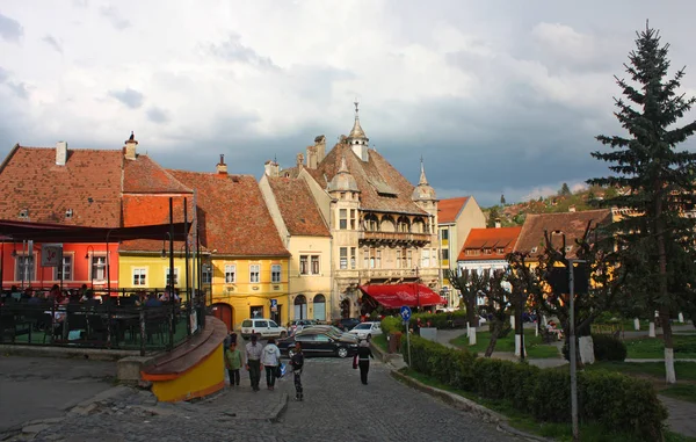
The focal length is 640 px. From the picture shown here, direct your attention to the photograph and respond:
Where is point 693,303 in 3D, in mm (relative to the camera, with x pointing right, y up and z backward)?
(13030, -3110, -24188)

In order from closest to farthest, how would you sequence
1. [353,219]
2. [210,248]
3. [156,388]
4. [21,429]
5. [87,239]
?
[21,429] < [156,388] < [87,239] < [210,248] < [353,219]

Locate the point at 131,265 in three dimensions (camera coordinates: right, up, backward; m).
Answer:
(-14.88, -3.03, -44.06)

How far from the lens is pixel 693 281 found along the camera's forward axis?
2283 centimetres

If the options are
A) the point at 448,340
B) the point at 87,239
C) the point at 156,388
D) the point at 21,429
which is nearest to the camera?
the point at 21,429

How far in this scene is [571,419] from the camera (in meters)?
13.3

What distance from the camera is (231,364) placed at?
739 inches

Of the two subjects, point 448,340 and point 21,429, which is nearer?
point 21,429

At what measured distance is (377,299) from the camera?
186 feet

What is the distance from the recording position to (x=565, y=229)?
71062mm

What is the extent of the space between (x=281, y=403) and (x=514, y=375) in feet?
19.2

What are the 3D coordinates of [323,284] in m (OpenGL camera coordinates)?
(-2.19, -5.61, -56.34)

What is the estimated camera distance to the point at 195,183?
54.0m

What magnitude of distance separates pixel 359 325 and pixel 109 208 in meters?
18.8

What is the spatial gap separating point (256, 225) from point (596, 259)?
1360 inches

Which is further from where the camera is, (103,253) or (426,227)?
(426,227)

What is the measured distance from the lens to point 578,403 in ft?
43.4

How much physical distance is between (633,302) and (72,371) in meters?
17.7

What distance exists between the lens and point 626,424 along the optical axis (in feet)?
39.2

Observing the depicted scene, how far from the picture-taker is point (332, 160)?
209ft

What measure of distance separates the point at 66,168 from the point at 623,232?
3758 cm

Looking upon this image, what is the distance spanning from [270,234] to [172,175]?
943 cm

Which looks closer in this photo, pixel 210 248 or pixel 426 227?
pixel 210 248
